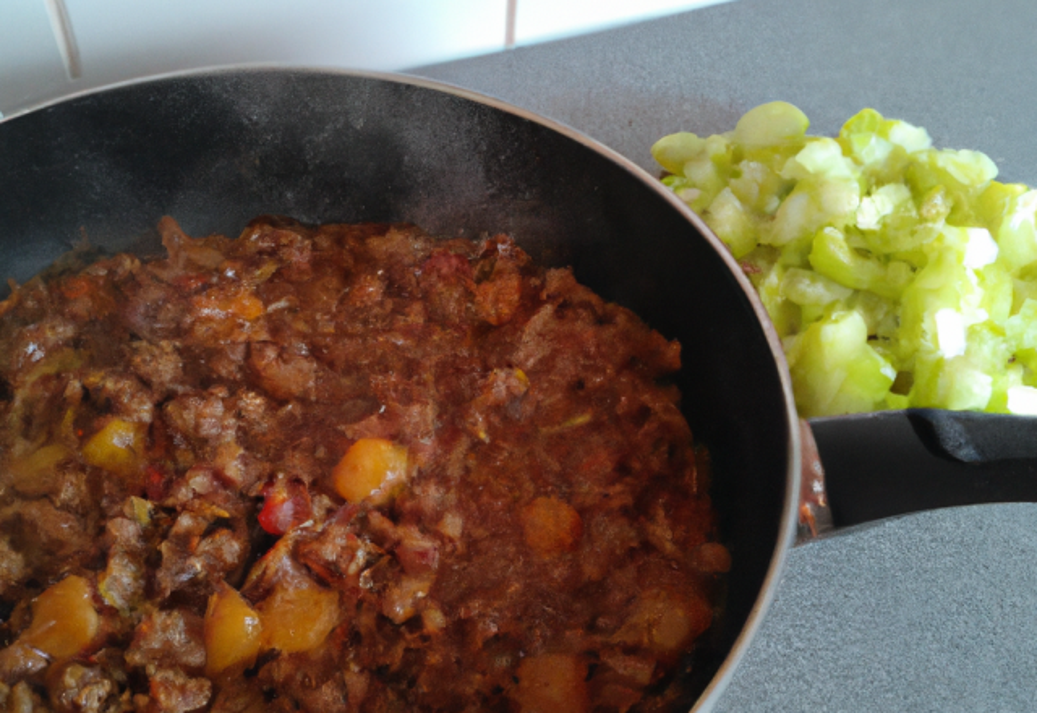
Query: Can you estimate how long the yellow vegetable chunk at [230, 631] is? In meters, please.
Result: 0.018m
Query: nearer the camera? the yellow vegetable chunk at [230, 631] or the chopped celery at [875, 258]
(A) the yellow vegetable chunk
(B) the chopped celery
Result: A
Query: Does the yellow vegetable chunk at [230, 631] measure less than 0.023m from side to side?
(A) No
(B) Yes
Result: B
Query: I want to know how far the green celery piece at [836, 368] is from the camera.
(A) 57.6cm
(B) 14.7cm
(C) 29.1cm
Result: C
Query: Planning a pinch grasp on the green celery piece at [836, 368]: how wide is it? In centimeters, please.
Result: 2.6cm
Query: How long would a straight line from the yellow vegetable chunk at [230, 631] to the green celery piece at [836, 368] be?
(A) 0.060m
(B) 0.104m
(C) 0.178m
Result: C
